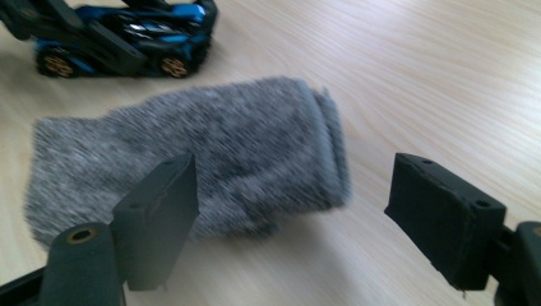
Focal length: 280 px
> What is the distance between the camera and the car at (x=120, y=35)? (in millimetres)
~206 millimetres.
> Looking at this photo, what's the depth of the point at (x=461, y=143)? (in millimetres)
~184 millimetres.
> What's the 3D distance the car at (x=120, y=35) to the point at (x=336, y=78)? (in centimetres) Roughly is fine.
~17 centimetres.
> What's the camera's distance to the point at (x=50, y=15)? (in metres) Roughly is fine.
~0.17 metres.
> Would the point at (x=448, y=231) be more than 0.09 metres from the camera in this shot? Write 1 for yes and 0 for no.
0
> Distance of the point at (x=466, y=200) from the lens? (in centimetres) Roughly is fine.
~6 centimetres.
